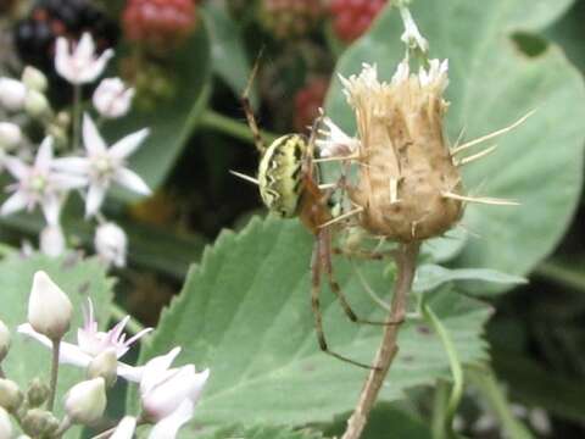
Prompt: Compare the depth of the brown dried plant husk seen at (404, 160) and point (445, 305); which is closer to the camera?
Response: The brown dried plant husk seen at (404, 160).

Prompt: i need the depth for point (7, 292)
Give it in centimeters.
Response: 26.8 centimeters.

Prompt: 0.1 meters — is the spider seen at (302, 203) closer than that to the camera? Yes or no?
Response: No.

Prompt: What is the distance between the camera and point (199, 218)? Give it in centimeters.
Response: 36.6 centimeters.

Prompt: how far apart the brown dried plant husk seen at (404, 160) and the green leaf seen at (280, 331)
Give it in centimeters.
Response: 5.7 centimeters.

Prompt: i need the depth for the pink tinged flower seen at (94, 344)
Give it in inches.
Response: 8.8 inches.

